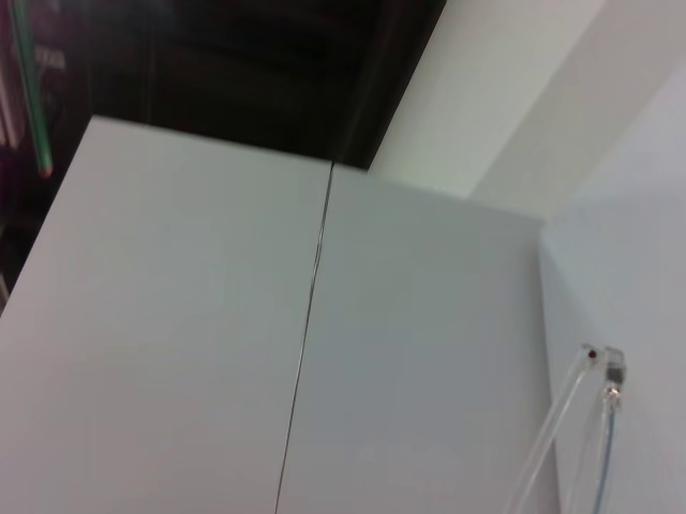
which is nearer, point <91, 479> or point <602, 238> point <91, 479>
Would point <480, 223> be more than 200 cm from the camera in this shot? no
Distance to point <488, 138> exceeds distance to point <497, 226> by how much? 46.1 cm
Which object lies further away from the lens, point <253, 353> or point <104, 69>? point <104, 69>
